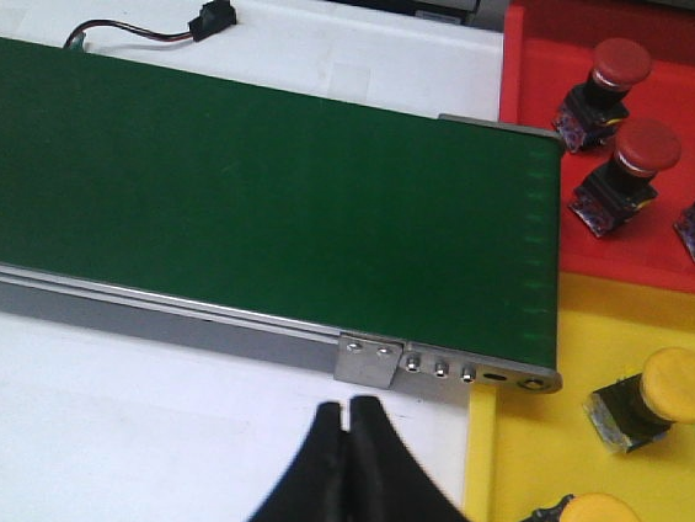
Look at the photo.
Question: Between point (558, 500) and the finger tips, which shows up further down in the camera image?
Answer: point (558, 500)

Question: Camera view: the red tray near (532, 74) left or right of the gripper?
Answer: right

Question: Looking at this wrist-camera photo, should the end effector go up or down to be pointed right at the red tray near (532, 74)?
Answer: up

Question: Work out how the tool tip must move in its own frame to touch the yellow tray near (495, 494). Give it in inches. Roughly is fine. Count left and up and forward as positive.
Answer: [-3, -6, +7]

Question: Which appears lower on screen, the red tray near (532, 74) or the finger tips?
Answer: the finger tips

